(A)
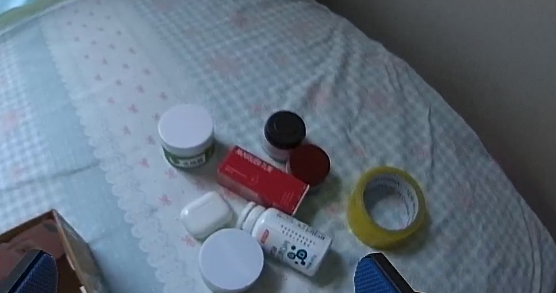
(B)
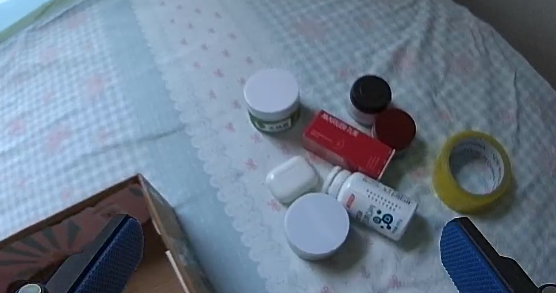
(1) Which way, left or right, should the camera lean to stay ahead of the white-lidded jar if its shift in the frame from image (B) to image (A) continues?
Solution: left
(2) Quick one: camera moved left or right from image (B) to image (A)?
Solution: right
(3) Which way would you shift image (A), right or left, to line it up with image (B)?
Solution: right
